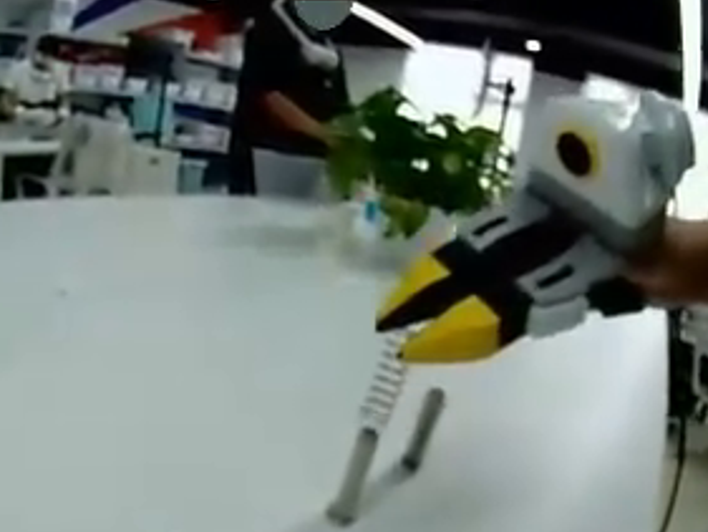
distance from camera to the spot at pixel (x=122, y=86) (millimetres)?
4079 mm
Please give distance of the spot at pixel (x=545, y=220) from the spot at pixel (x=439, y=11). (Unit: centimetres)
505.0 cm
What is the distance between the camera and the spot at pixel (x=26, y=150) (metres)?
2.492 m
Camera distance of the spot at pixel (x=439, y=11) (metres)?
4.656 m
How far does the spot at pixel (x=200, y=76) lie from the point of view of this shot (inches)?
183.6 in
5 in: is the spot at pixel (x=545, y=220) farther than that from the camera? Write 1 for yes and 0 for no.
1
